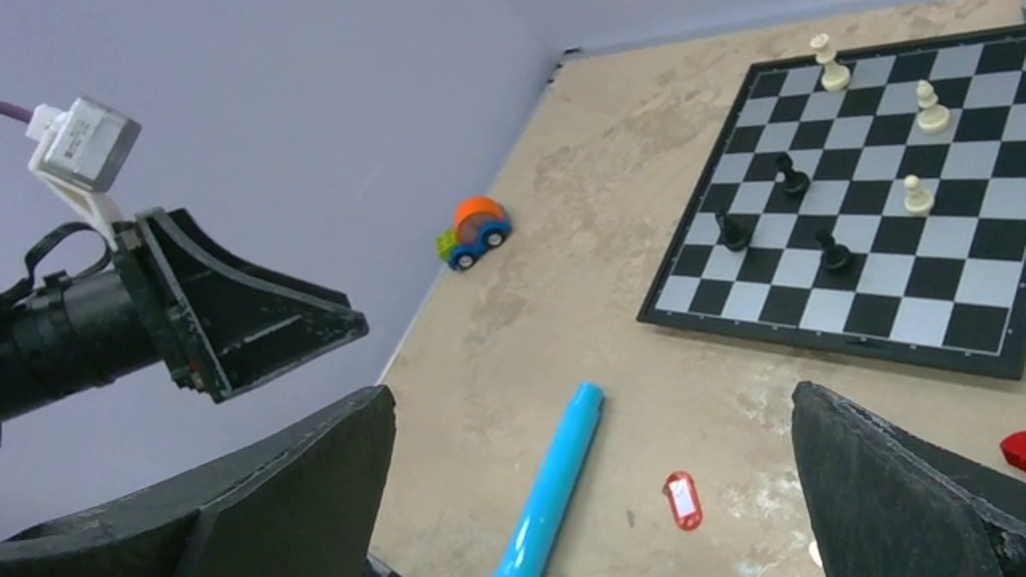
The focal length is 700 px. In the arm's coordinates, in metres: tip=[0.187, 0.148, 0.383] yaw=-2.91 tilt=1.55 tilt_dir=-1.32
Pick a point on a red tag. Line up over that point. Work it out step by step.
Red tag: pixel (682, 494)
Where the gripper would land: below the image
Gap right in the image: about -0.156 m
Gap up in the image: about 0.183 m
Image right, in the arm's axes = (cos(yaw), sin(yaw)) = (cos(-2.91), sin(-2.91)) = (-0.973, -0.230)
Image up, in the arm's axes = (-sin(yaw), cos(yaw)) = (0.230, -0.973)
Move = gap right * image right + gap up * image up = -0.156 * (-0.973, -0.230) + 0.183 * (0.230, -0.973) = (0.194, -0.142) m
New position = tip + move = (0.187, 0.148) + (0.194, -0.142) = (0.381, 0.006) m
Distance to move = sqrt(0.194^2 + (-0.142)^2) = 0.240 m
Lined up to begin with (within 0.02 m)? 0.240 >= 0.02, so no
